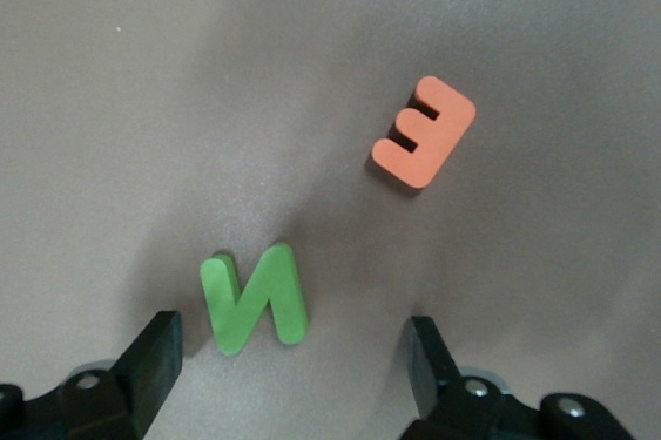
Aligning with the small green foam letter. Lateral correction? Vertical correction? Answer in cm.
0.5 cm left, then 2.7 cm up.
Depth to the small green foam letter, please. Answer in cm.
Approx. 14.5 cm.
